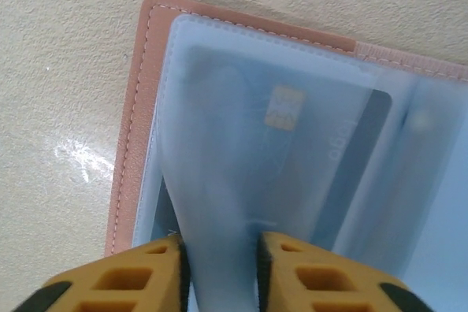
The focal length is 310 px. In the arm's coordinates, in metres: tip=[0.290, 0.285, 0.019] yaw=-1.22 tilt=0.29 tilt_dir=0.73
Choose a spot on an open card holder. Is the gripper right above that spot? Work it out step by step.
Open card holder: at (127, 144)
Where the gripper would land: (224, 247)
Gap right in the picture ≈ -0.033 m
Gap up in the picture ≈ 0.029 m
Picture right, in the arm's axes = (cos(yaw), sin(yaw)) = (cos(-1.22), sin(-1.22)) = (0.344, -0.939)
Picture up, in the arm's axes = (-sin(yaw), cos(yaw)) = (0.939, 0.344)
Move = gap right × picture right + gap up × picture up = -0.033 × (0.344, -0.939) + 0.029 × (0.939, 0.344) = (0.016, 0.041) m
New position = tip + move = (0.290, 0.285) + (0.016, 0.041) = (0.306, 0.326) m
Distance to move = √(0.016² + 0.041²) = 0.044 m
Lined up (within 0.02 m)? 0.044 ≥ 0.02, so no
